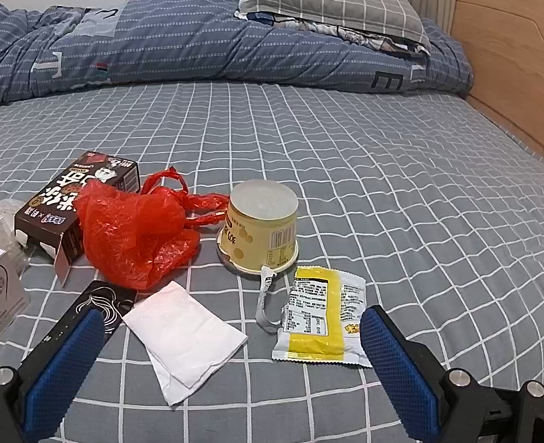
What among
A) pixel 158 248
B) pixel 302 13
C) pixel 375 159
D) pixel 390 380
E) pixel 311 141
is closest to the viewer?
pixel 390 380

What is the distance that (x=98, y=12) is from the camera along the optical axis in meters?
0.787

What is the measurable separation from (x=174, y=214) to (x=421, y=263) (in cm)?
28.6

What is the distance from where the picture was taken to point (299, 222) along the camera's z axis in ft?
1.280

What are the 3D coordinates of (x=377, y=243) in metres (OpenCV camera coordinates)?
(0.132, 0.027, 0.378)

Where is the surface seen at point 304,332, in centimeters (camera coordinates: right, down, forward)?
(2.9, 9.3, 25.7)

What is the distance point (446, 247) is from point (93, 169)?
0.469 meters

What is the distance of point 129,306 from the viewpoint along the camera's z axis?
0.849 feet

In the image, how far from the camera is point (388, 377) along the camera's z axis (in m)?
0.089

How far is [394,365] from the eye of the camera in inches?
3.39

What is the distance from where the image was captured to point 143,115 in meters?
0.662

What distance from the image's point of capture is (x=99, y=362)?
210mm

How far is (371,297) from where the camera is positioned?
0.311m

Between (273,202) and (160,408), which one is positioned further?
(273,202)

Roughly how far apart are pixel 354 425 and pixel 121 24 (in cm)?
105.5

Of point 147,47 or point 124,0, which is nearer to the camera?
point 147,47

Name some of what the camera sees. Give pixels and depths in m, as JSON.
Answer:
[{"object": "white napkin", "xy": [184, 338], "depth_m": 0.238}, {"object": "yellow wrapper", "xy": [323, 315], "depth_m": 0.277}]

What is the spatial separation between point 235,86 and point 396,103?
0.512 m
